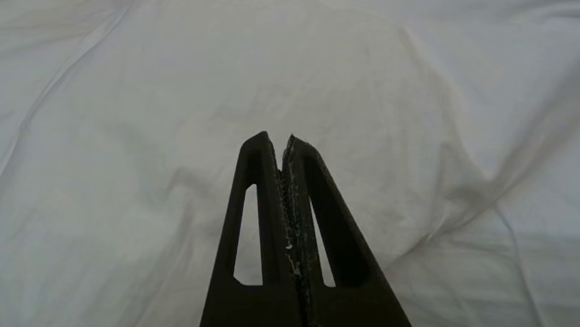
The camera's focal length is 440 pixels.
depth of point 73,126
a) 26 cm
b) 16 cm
a) 26 cm
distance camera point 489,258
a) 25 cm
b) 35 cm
b) 35 cm
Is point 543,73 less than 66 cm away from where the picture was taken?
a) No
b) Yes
b) Yes
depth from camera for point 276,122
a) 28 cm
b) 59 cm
a) 28 cm
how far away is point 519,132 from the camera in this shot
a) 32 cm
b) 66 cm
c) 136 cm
a) 32 cm
